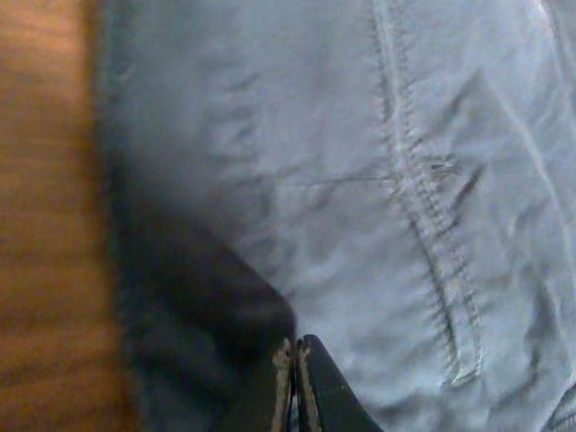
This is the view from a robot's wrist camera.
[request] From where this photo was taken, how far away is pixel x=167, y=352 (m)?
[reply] 0.088 m.
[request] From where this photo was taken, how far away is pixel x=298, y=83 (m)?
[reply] 0.120 m.
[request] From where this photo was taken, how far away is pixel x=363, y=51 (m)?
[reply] 0.139 m.
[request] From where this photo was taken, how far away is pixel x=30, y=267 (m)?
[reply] 0.076 m.
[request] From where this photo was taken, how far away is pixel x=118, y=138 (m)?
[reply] 0.088 m.
